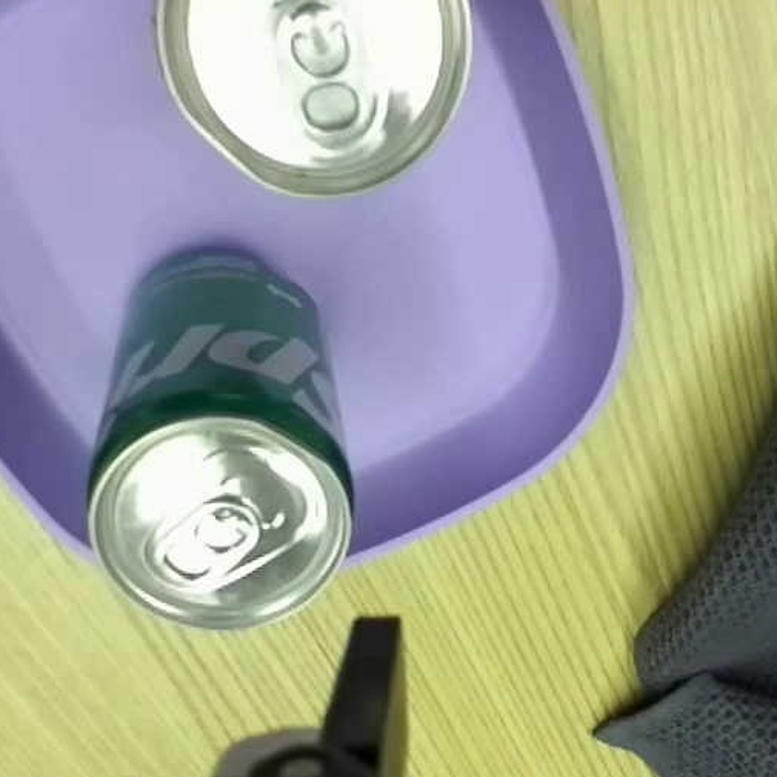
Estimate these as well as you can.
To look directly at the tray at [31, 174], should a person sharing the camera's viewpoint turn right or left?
left
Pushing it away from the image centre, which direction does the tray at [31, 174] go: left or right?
left
